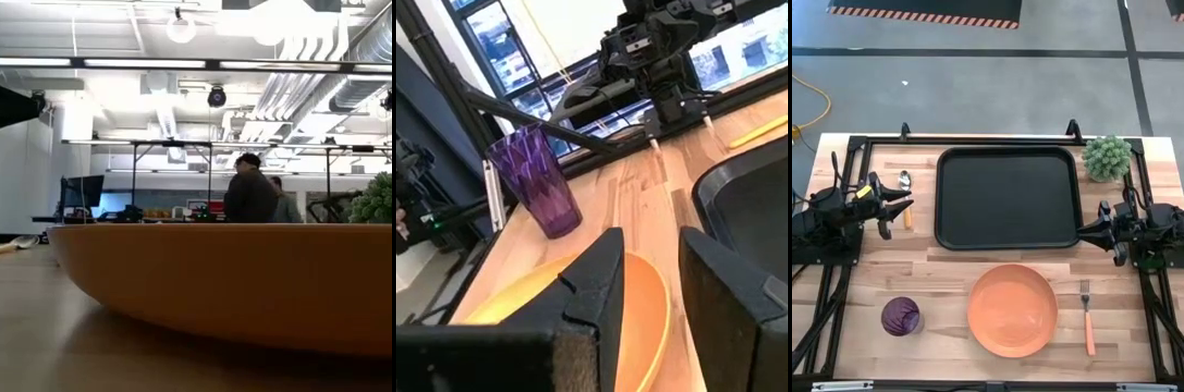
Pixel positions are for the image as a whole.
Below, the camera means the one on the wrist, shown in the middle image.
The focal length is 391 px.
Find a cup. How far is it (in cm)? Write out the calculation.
Position in the image: (536, 181)
Endpoints: (511, 134), (567, 233)
Span in the image = √((567 - 511)² + (233 - 134)²) = 114 px
Real span ≈ 16.5 cm
Depth = focal length · real span / span in the image = 391 · 16.5 / 114 = 56.6 cm
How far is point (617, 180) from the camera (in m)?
0.683
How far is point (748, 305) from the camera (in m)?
0.064
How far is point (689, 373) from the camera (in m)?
0.285
